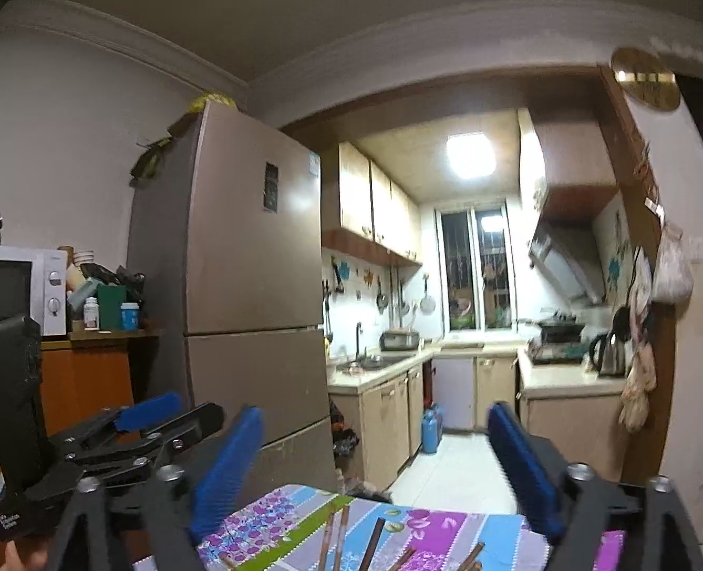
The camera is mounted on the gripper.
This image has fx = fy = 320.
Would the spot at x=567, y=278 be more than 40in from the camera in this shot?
Yes

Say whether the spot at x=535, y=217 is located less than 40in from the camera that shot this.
No

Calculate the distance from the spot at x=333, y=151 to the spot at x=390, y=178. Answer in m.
0.922m

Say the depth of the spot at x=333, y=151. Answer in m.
1.937m

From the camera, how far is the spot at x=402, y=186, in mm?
2929mm

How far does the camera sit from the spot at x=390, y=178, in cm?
273.6cm

